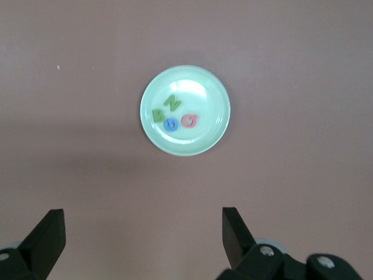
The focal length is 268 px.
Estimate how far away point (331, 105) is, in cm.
59.8
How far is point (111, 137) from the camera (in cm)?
62.6
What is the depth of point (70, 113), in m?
0.624
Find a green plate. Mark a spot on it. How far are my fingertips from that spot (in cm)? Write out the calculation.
Where the fingertips would meet: at (143, 212), depth ~ 16.4 cm
Green plate: at (185, 110), depth ~ 60.8 cm
Forward = object depth - fingertip depth = 60.8 - 16.4 = 44.4 cm
Right of the fingertips ~ 6.6 cm
Down from the fingertips ~ -6.9 cm
Total distance = sqrt(forward**2 + right**2 + down**2) = sqrt(44.4**2 + 6.6**2 + (-6.9)**2) = 45.4 cm
